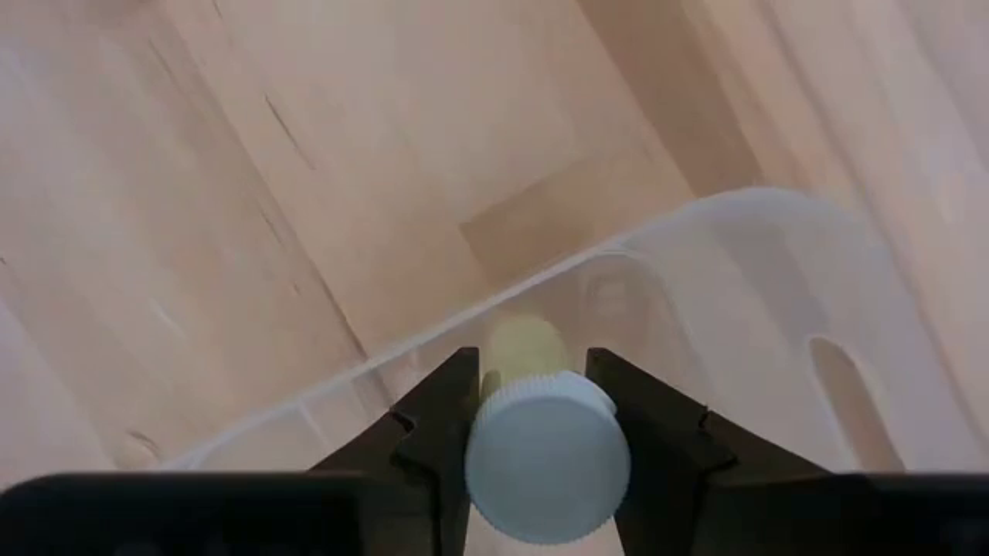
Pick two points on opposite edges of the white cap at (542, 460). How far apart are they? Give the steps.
Real size ~ 2.5 cm
Endpoints: (465, 478), (625, 442)
Apparent size = sqrt((625 - 465)**2 + (478 - 442)**2) = 164 px
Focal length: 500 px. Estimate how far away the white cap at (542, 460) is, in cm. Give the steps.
Depth = focal length * real size / apparent size = 500 * 2.5 / 164 = 7.6 cm
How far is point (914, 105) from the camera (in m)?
0.157
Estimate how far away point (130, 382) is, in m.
0.162
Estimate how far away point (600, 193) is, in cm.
15.8
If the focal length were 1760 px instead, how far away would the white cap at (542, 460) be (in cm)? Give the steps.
Depth = focal length * real size / apparent size = 1760 * 2.5 / 164 = 26.8 cm
